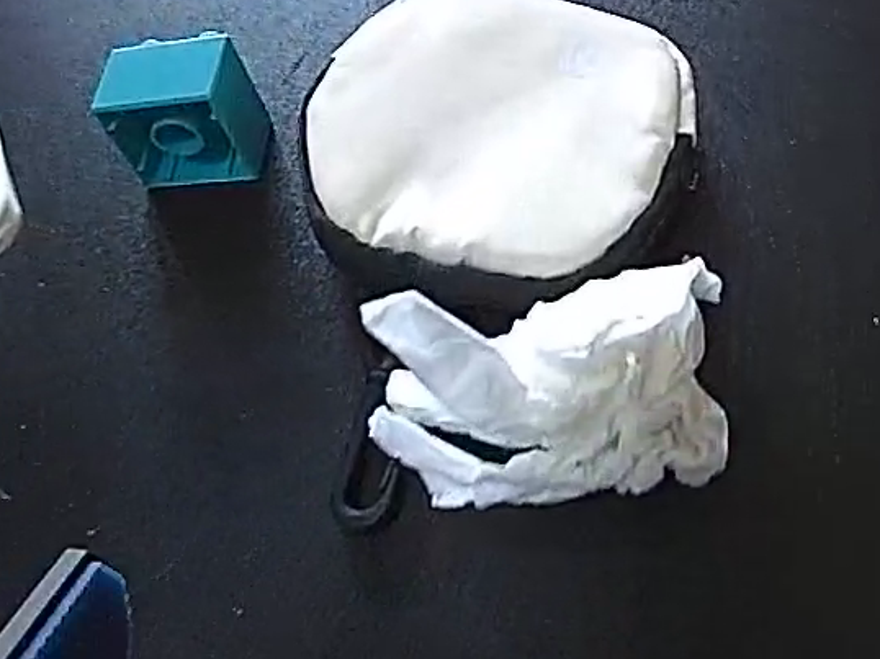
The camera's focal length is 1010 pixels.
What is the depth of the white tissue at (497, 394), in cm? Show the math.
Real span ≈ 5.5 cm
Edges: (378, 408), (696, 373)
Span in the image = √((696 − 378)² + (408 − 373)²) = 320 px
Depth = focal length × real span / span in the image = 1010 × 5.5 / 320 = 17.4 cm
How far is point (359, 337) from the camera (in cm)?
20.6
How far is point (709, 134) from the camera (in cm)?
21.9
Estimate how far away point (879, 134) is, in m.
0.213
